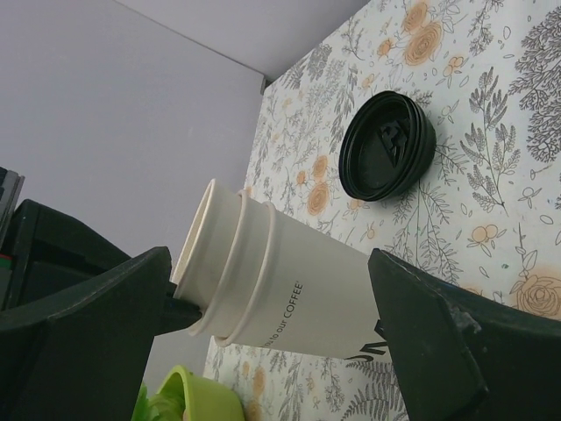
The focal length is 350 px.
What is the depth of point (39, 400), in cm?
7.0
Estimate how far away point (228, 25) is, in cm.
55.9
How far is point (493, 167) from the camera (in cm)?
22.3
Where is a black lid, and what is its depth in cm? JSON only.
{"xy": [390, 139], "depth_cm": 28.3}
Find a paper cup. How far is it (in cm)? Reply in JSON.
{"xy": [199, 267], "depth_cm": 16.1}
